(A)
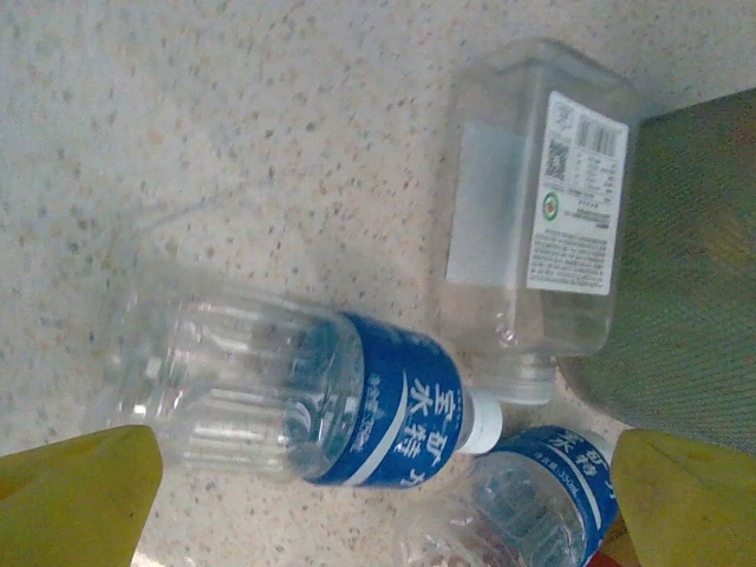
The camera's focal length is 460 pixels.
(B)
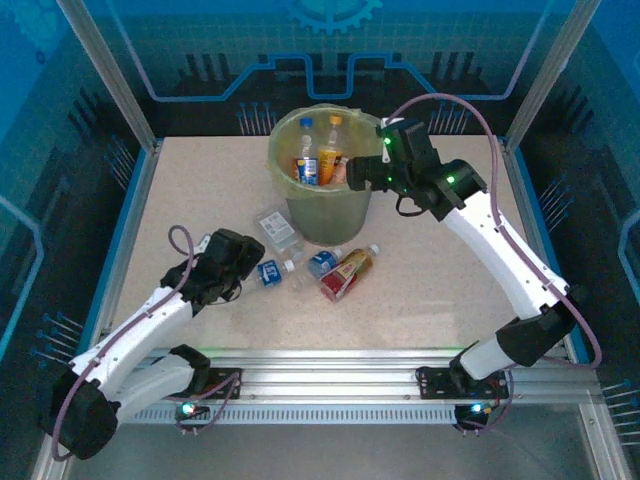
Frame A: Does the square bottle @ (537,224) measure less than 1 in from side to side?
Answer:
no
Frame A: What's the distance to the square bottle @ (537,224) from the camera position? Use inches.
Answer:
8
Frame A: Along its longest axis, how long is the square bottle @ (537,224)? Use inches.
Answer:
6
